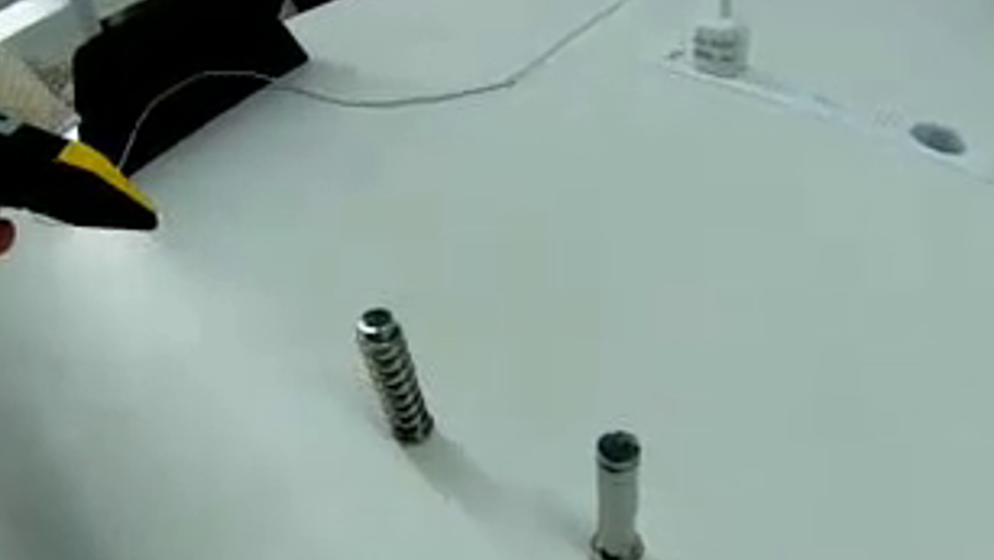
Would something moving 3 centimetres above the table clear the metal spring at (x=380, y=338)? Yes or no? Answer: no
